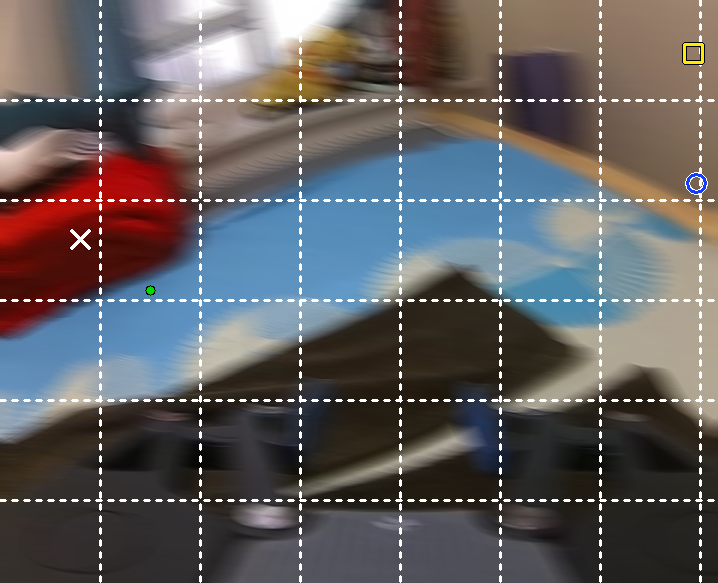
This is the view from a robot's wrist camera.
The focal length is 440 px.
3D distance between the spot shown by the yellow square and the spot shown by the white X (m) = 1.431
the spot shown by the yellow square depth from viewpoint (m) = 0.675
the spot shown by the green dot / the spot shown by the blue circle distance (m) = 1.300
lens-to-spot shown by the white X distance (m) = 0.807
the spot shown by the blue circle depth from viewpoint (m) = 0.831
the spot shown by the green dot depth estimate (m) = 0.853
